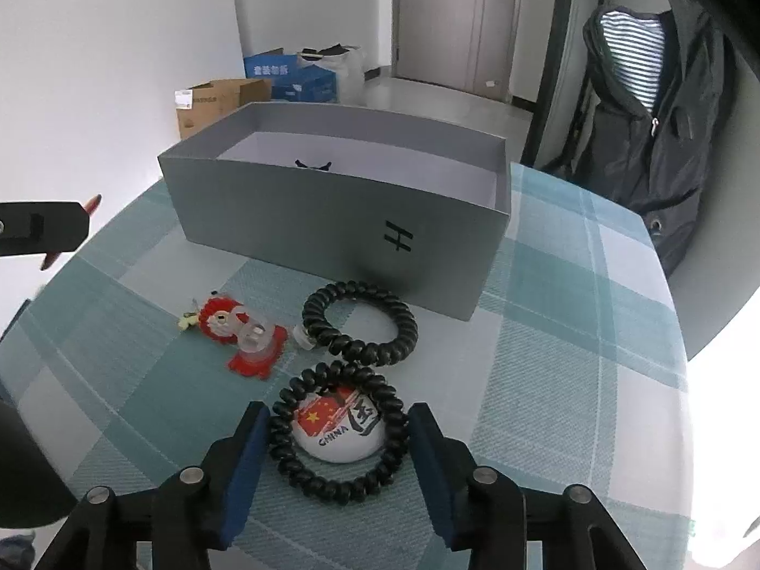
More than 0.074m wide: is that true of the round badge?
[A] No
[B] Yes
A
What's the camera's distance to the teal-and-white plaid cloth?
[A] 0.130m
[B] 0.221m
[C] 0.045m
[D] 0.077m
A
